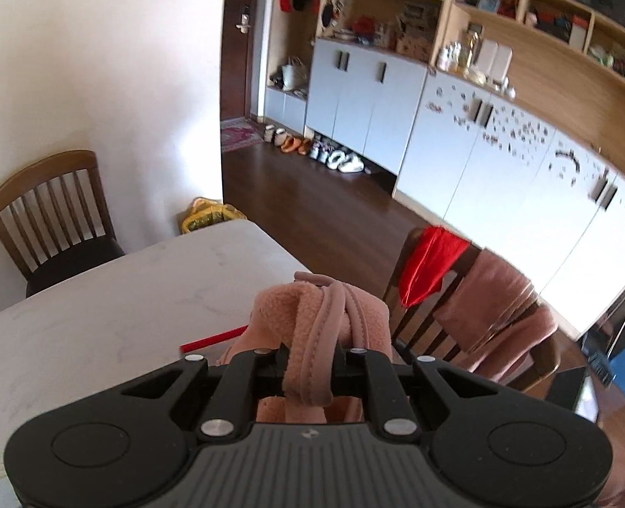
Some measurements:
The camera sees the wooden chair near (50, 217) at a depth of 83cm.
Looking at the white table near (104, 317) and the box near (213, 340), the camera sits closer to the box.
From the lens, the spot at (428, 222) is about 207cm away.
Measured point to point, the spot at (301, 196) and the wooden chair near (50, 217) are 158cm apart.
